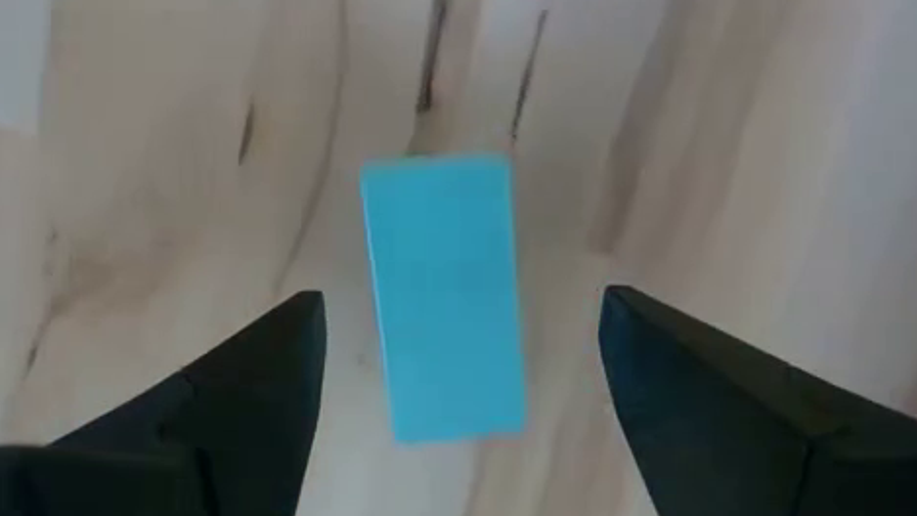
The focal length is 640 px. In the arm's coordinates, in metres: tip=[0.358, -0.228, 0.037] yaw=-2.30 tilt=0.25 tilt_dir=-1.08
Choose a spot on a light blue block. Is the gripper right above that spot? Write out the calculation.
Light blue block: at (446, 294)
Going straight down, the gripper lands at: (440, 279)
Offset right in the picture ≈ 0.001 m
Offset up in the picture ≈ -0.003 m
Picture right, in the arm's axes = (cos(yaw), sin(yaw)) = (cos(-2.30), sin(-2.30)) = (-0.666, -0.746)
Picture up, in the arm's axes = (-sin(yaw), cos(yaw)) = (0.746, -0.666)
Move = offset right * picture right + offset up * picture up = 0.001 * (-0.666, -0.746) + (-0.003) * (0.746, -0.666) = (-0.003, 0.001) m
New position = tip + move = (0.358, -0.228) + (-0.003, 0.001) = (0.355, -0.227) m
Distance to move = sqrt((-0.003)^2 + 0.001^2) = 0.003 m
Lined up (within 0.02 m)? 0.003 < 0.02, so yes
